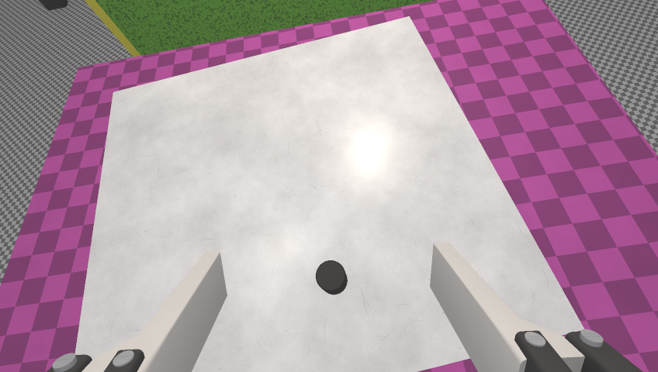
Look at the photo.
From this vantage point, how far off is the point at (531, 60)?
From the viewpoint of this photo, the point at (531, 60) is 33.9 centimeters away.
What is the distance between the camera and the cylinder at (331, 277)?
The camera sees the cylinder at (331, 277) at a depth of 22.9 centimeters.
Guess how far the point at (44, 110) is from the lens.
The picture puts the point at (44, 110) at a depth of 138.8 centimeters.
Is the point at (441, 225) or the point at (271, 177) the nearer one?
Comparing the point at (441, 225) and the point at (271, 177), the smaller distance from the camera belongs to the point at (441, 225).
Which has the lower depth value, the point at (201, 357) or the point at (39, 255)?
Comparing the point at (201, 357) and the point at (39, 255), the smaller distance from the camera belongs to the point at (201, 357).
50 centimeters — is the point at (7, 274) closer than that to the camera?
yes
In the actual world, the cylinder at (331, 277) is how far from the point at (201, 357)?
The segment joining the cylinder at (331, 277) and the point at (201, 357) has a length of 12.8 centimeters.
